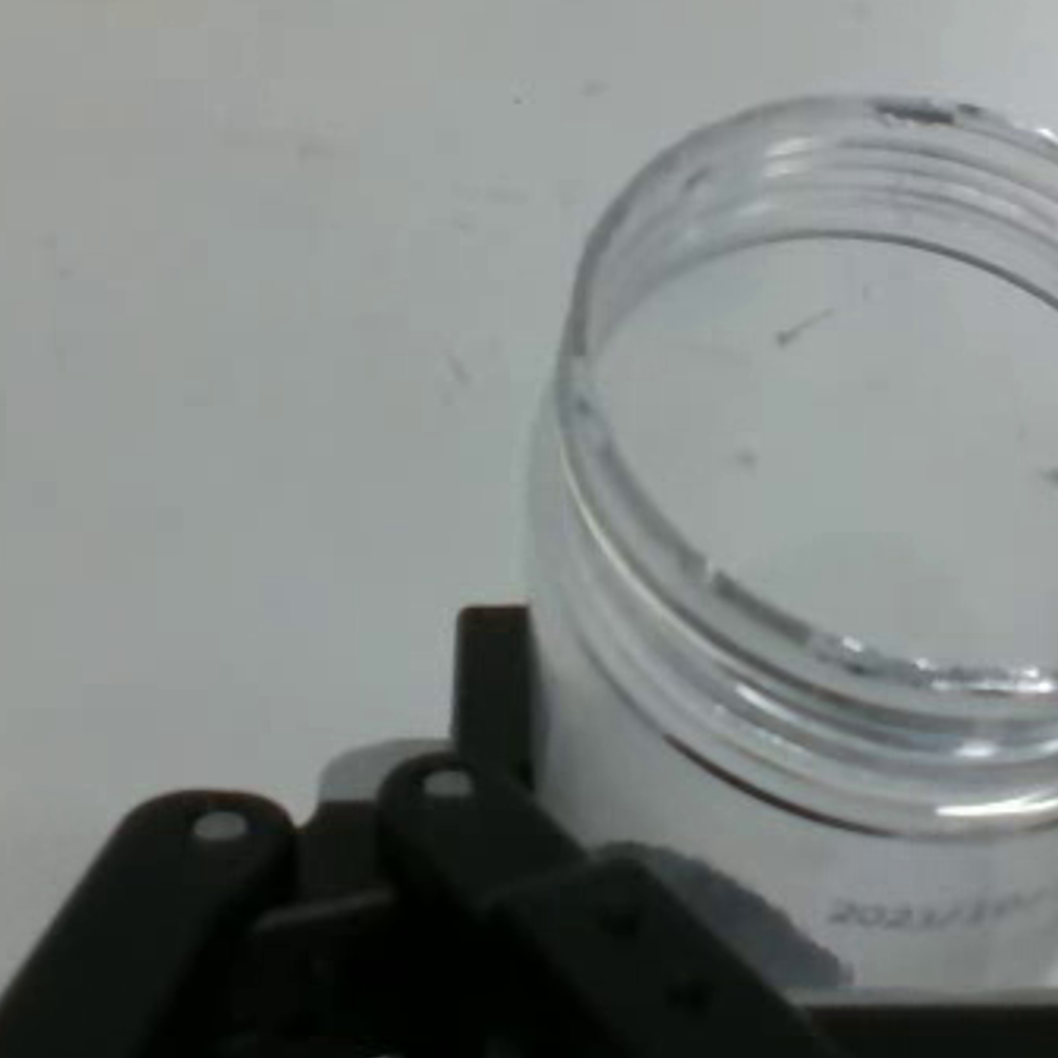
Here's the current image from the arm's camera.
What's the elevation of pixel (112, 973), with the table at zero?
19.8 centimetres.
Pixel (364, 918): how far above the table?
18.5 centimetres.
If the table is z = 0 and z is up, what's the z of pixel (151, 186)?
0.0 centimetres.
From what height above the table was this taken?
31.5 centimetres.
